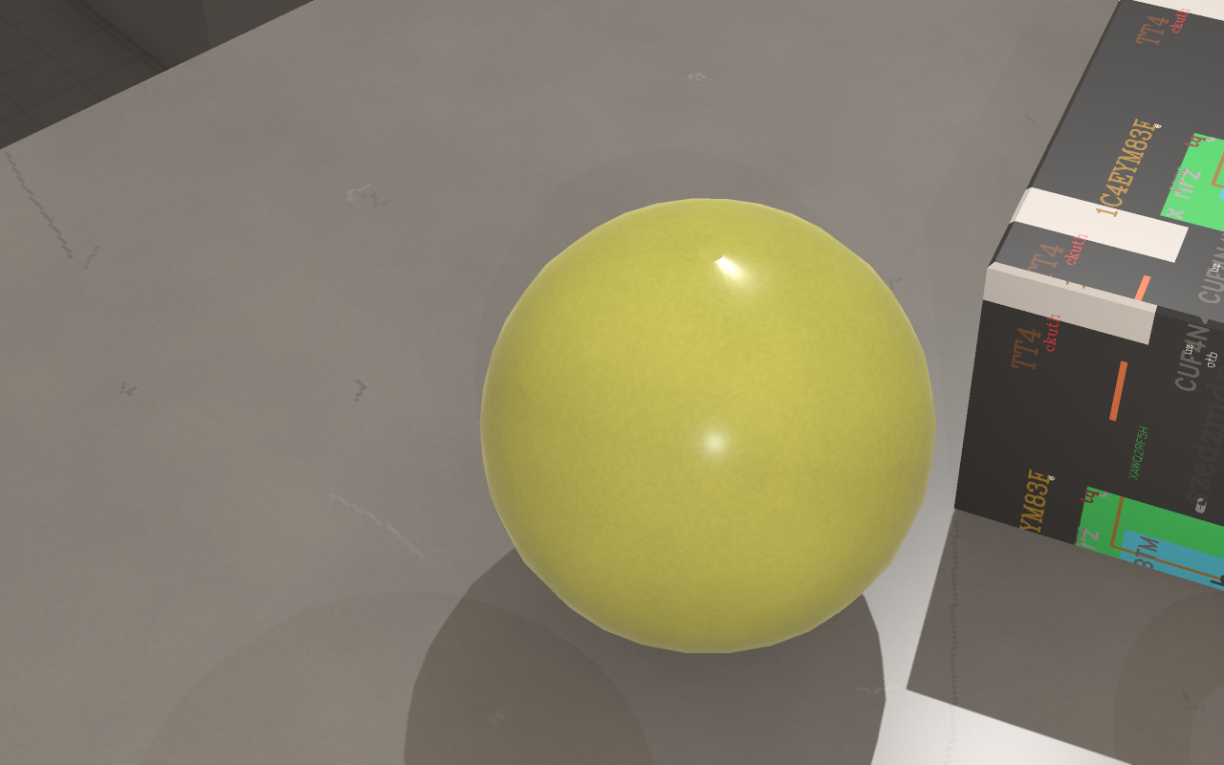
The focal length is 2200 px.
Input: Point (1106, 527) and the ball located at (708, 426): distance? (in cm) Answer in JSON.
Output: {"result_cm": 8.6}
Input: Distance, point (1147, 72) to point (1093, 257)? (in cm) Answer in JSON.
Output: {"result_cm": 4.8}
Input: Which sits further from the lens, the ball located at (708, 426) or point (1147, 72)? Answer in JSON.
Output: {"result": "point (1147, 72)"}
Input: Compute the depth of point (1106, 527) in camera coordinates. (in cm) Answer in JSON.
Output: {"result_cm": 34.4}
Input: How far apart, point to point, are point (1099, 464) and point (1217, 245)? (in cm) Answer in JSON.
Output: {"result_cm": 3.8}
